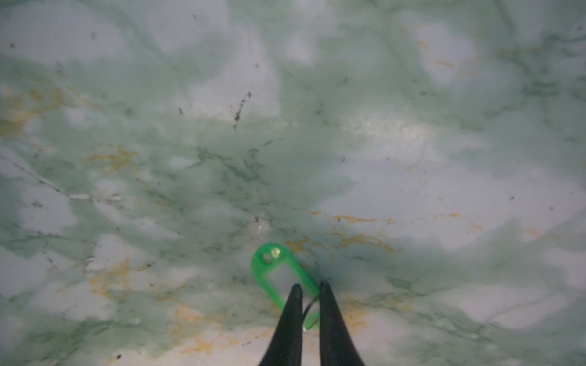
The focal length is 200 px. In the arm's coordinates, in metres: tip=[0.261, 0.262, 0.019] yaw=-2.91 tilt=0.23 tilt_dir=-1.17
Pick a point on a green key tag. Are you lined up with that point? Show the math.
Green key tag: at (277, 272)
Going straight down, the gripper lands at: (306, 281)
Error right in the image ≈ -0.014 m
Error up in the image ≈ 0.004 m
Image right, in the arm's axes = (cos(yaw), sin(yaw)) = (cos(-2.91), sin(-2.91)) = (-0.973, -0.230)
Image up, in the arm's axes = (-sin(yaw), cos(yaw)) = (0.230, -0.973)
Move = error right · image right + error up · image up = -0.014 · (-0.973, -0.230) + 0.004 · (0.230, -0.973) = (0.015, -0.001) m
Goal = tip + move = (0.261, 0.262) + (0.015, -0.001) = (0.276, 0.261) m
Distance to move = √(0.015² + (-0.001)²) = 0.015 m
Lined up (within 0.02 m)? 0.015 < 0.02, so yes
